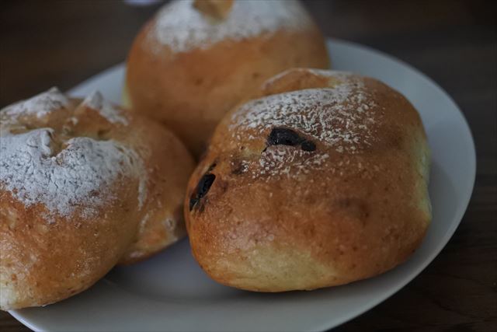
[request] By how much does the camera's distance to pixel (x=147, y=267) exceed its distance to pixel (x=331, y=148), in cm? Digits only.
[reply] 4.4
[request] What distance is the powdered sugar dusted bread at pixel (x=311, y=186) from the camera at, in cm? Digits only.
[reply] 27.7
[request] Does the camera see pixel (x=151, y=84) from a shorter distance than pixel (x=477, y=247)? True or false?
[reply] false
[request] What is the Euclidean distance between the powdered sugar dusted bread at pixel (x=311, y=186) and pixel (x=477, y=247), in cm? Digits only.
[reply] 8.1
